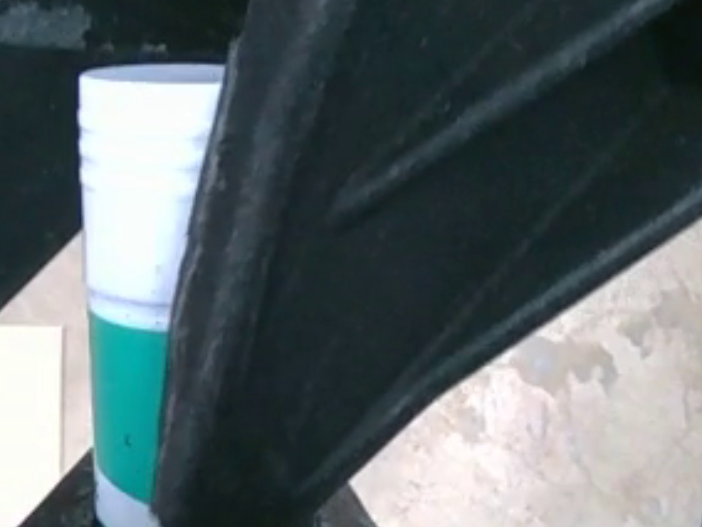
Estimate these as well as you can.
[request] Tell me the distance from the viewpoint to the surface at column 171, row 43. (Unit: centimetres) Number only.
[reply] 17.3
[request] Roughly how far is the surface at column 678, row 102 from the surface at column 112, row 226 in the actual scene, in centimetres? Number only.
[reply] 6.3
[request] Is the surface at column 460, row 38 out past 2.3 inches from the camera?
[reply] yes
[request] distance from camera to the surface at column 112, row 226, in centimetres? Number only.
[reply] 9.9
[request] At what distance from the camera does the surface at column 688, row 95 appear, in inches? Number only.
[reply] 4.7
